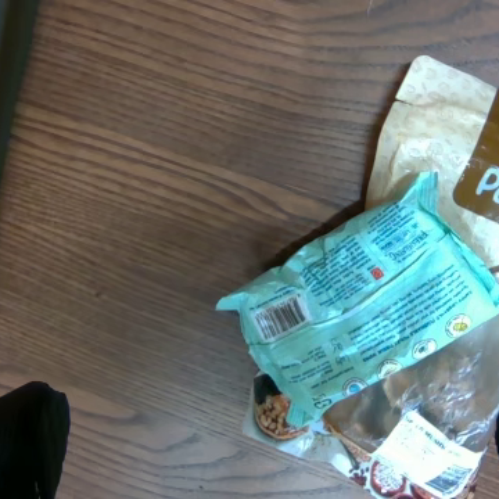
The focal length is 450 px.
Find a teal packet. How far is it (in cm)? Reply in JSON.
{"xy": [384, 289], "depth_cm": 21.4}
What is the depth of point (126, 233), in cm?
27.1
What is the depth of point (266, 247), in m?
0.26
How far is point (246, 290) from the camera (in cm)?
22.4
